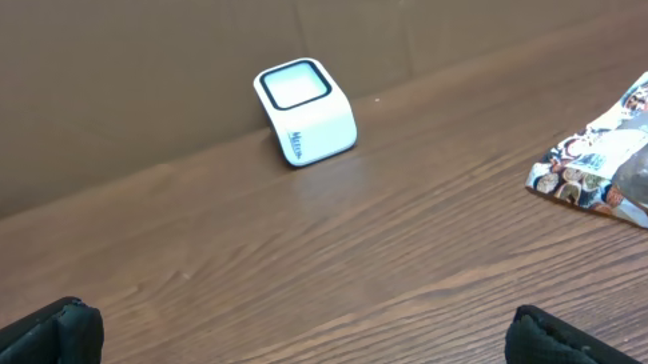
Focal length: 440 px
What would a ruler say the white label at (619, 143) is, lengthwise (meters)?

0.054m

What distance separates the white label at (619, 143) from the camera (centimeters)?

32.7cm

